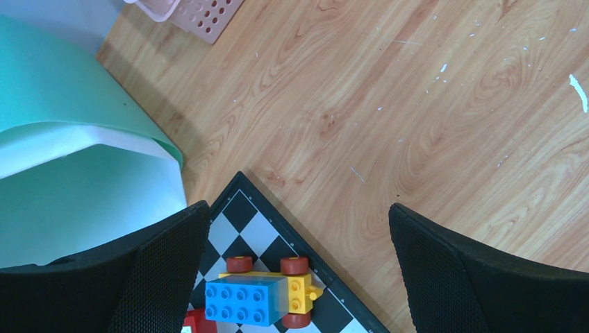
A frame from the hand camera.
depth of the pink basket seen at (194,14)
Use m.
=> Close to 0.357 metres.
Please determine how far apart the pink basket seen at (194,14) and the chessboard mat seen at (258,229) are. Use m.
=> Best guess: 0.266 metres.
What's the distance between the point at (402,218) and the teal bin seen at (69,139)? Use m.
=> It's about 0.279 metres.
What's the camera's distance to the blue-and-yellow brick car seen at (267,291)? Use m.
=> Close to 0.241 metres.
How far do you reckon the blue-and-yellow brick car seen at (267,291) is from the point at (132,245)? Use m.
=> 0.173 metres
